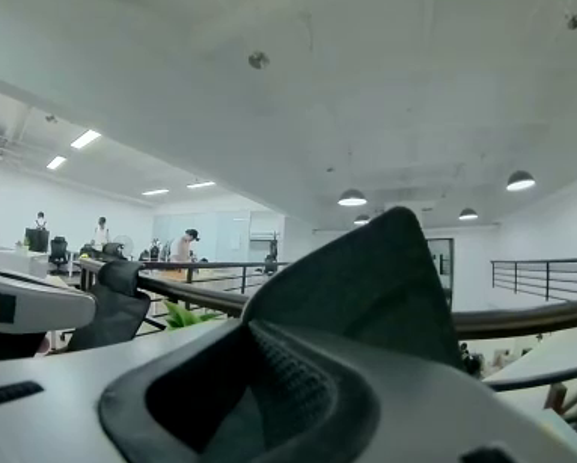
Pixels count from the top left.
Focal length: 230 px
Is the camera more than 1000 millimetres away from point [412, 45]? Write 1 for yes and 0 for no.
1
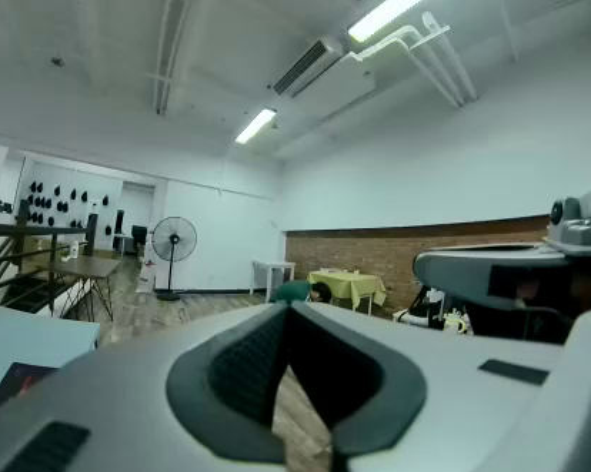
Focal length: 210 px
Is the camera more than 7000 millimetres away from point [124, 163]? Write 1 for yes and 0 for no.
0
